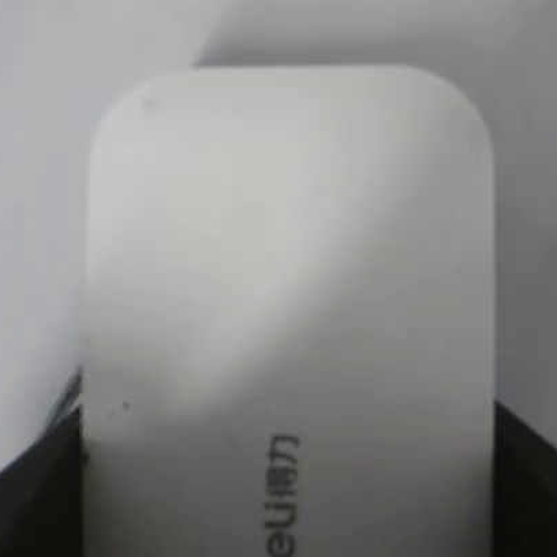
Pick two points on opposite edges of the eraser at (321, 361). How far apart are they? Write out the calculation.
Actual size ≈ 6.0 cm
Endpoints: (85, 361), (493, 361)
Size in pixels = 493 − 85 = 408 px
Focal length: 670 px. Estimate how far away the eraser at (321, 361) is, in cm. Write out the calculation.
Depth = focal length × actual size ÷ size in pixels = 670 × 6.0 ÷ 408 = 9.9 cm
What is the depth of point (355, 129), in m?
0.097
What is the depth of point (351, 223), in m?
0.096
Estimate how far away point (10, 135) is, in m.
0.151
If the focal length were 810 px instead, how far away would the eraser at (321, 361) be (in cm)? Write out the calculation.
Depth = focal length × actual size ÷ size in pixels = 810 × 6.0 ÷ 408 = 11.9 cm
